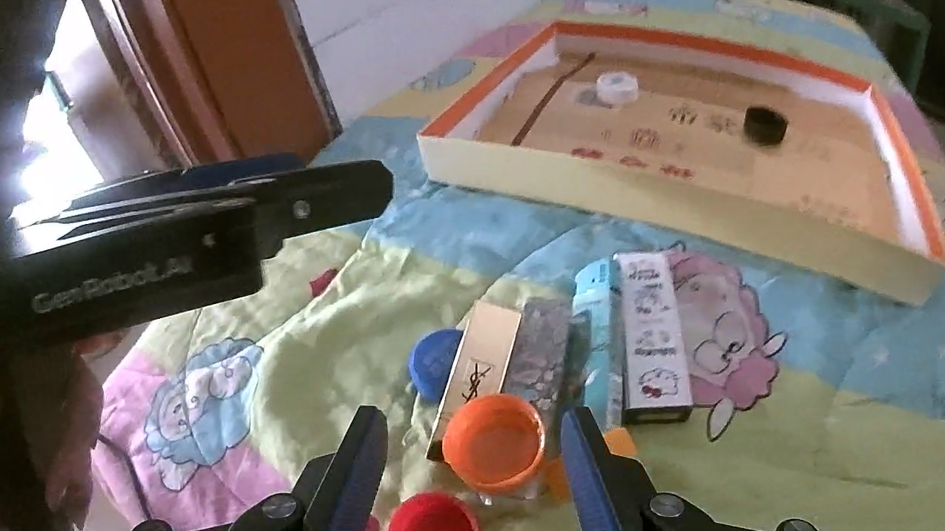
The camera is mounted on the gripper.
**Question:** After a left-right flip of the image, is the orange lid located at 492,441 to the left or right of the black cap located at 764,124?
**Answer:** right

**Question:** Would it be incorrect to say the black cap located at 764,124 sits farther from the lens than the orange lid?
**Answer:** no

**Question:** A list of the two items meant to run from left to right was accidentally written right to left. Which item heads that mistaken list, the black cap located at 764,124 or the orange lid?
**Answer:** the black cap

